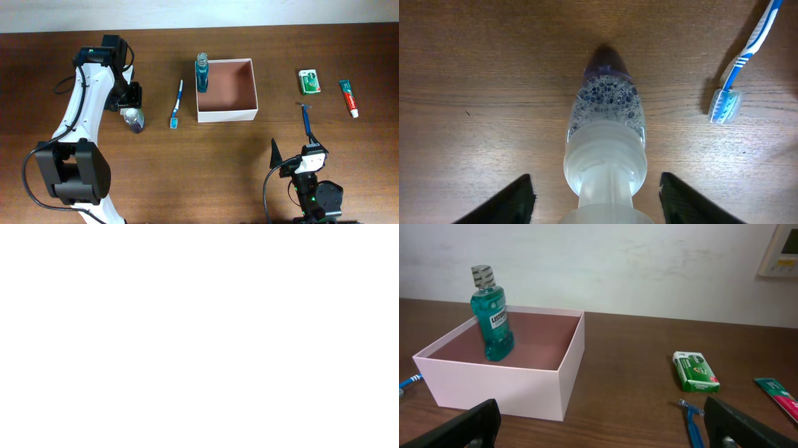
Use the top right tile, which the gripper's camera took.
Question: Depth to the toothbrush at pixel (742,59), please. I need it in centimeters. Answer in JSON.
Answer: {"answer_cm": 18.5}

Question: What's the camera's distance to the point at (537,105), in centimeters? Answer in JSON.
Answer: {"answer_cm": 22.0}

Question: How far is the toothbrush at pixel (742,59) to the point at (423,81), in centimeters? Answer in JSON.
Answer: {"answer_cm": 31.8}

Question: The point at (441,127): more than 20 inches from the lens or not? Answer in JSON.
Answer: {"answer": false}

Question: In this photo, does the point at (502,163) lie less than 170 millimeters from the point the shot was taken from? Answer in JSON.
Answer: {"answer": false}

